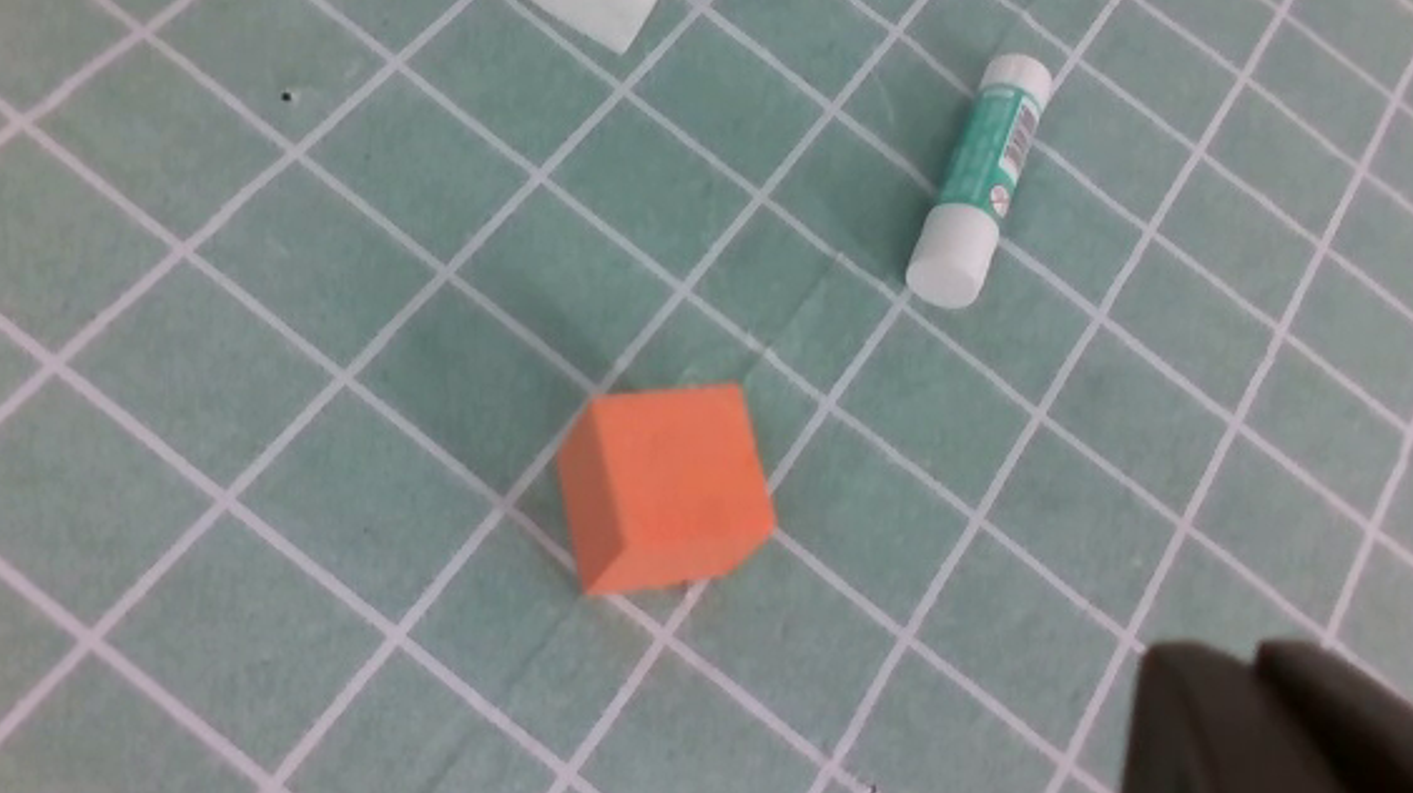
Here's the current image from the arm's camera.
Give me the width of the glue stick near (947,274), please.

Approximately 1.9 centimeters.

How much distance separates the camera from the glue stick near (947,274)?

Approximately 41.4 centimeters.

